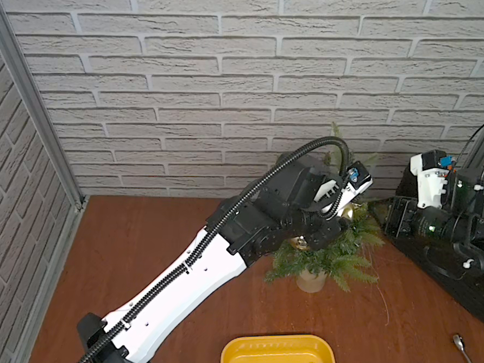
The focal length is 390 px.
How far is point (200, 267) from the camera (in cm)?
47.5
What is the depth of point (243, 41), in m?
0.897
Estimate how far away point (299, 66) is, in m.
0.946
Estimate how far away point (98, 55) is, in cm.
92.2
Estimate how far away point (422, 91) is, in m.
0.993
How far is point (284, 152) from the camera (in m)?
1.147
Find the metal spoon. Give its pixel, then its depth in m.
(459, 340), 0.922 m
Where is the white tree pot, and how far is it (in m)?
(307, 283), 1.003 m
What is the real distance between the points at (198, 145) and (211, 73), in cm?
21.9
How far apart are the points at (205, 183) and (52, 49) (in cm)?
52.4
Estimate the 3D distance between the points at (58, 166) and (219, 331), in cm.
66.7
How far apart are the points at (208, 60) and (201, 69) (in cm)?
3.1
